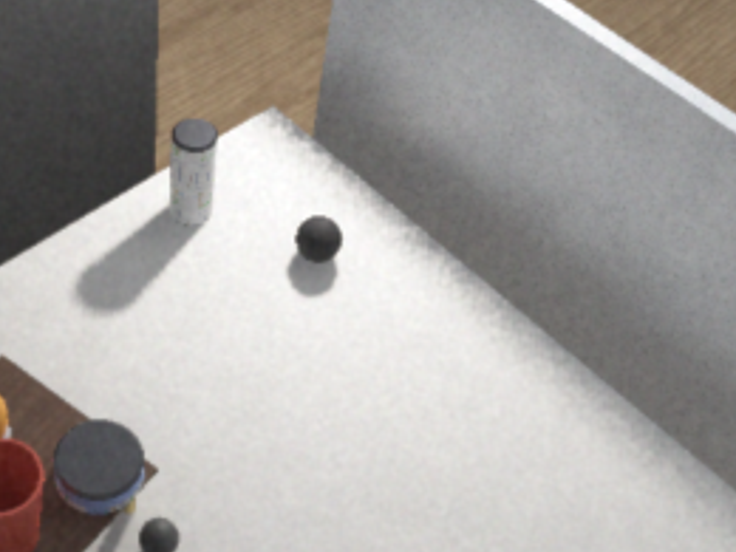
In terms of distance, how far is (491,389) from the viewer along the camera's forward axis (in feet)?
4.637

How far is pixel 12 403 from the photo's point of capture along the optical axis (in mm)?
1228

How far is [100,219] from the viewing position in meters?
1.479

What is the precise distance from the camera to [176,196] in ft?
4.775

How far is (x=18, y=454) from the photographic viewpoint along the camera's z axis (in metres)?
1.089

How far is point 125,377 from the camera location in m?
1.352

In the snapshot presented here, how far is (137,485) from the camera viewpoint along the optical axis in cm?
117.2

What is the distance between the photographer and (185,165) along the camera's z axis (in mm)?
1407
